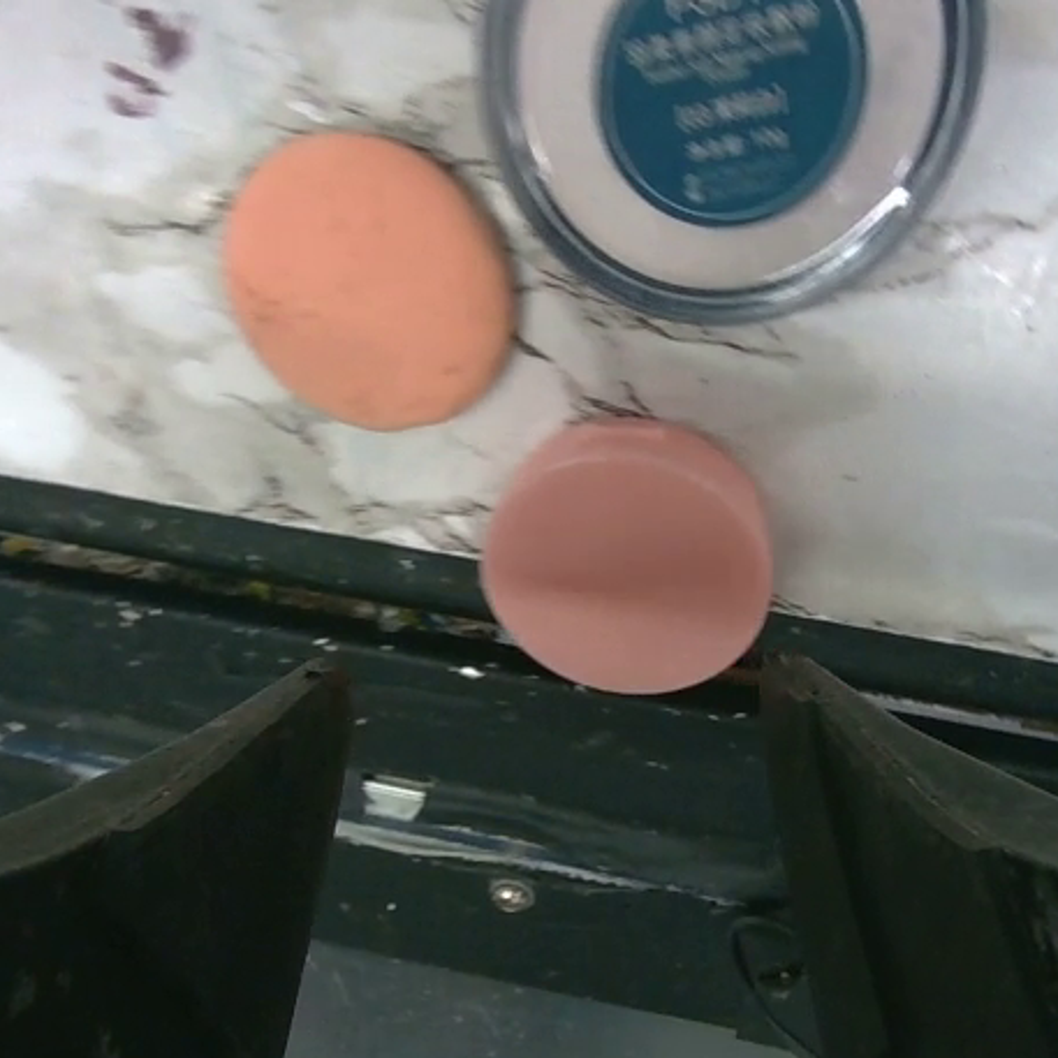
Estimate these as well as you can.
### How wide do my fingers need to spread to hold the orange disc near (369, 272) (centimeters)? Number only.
5.3

